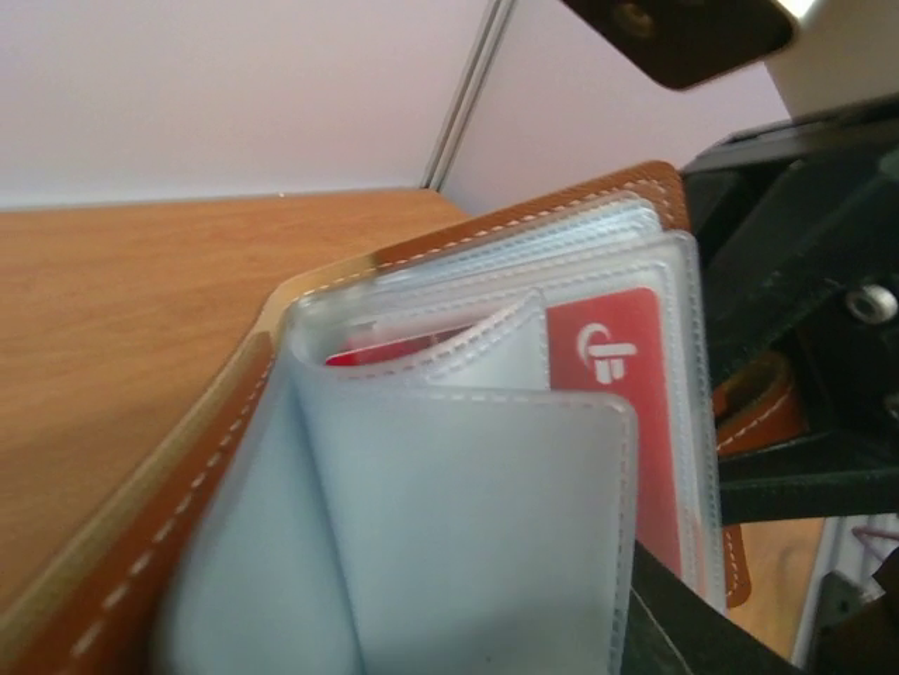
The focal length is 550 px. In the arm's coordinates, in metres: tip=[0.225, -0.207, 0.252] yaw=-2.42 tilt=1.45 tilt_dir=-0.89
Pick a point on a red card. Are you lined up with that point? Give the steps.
Red card: at (604, 338)
Spot straight below the gripper: (448, 528)
Error right in the picture ≈ 0.010 m
Error up in the picture ≈ 0.010 m
Picture right, in the arm's axes = (cos(yaw), sin(yaw)) = (cos(-2.42), sin(-2.42)) = (-0.751, -0.661)
Picture up, in the arm's axes = (-sin(yaw), cos(yaw)) = (0.661, -0.751)
Move = error right × picture right + error up × picture up = 0.010 × (-0.751, -0.661) + 0.010 × (0.661, -0.751) = (-0.001, -0.014) m
Target = tip + move = (0.225, -0.207) + (-0.001, -0.014) = (0.224, -0.221) m
Length of the move = √((-0.001)² + (-0.014)²) = 0.014 m
Lined up (within 0.02 m)? 0.014 < 0.02, so yes
